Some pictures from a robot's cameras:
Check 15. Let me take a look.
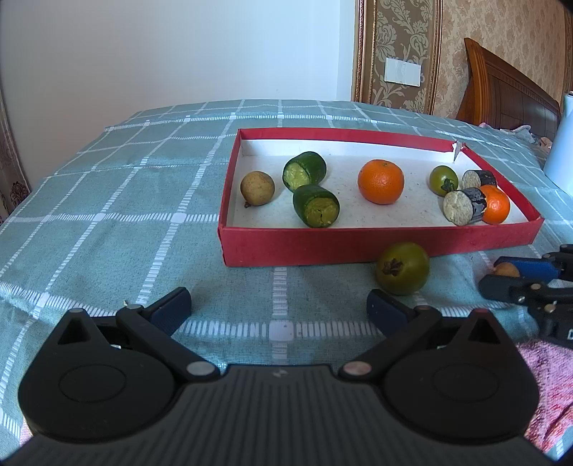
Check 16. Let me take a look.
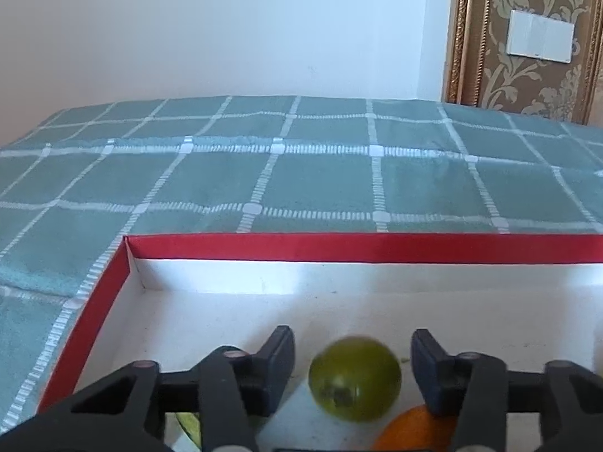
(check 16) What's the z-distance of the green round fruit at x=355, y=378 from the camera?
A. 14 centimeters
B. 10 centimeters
A. 14 centimeters
